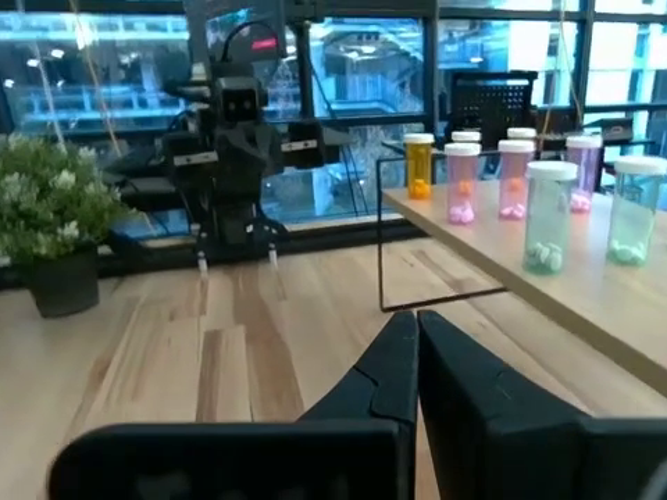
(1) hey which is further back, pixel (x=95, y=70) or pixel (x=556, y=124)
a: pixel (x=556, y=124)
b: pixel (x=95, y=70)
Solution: b
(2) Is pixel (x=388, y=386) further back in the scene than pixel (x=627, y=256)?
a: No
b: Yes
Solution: a
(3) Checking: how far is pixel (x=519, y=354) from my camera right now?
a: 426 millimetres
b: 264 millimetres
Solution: a
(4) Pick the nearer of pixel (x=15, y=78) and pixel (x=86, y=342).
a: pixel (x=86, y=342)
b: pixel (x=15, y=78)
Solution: a
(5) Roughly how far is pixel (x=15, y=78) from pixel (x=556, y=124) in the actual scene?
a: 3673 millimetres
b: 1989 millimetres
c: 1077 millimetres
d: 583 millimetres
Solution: a
